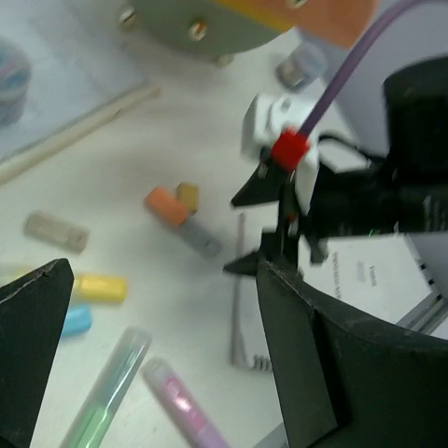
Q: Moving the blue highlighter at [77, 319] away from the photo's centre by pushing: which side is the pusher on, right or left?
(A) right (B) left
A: (A)
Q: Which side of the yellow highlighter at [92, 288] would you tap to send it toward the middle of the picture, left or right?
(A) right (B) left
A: (B)
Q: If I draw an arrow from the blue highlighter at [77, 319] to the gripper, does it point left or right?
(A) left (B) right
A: (B)
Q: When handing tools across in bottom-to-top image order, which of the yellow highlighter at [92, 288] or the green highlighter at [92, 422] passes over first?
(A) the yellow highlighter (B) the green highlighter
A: (B)
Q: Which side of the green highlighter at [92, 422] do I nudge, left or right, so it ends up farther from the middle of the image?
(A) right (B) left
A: (A)
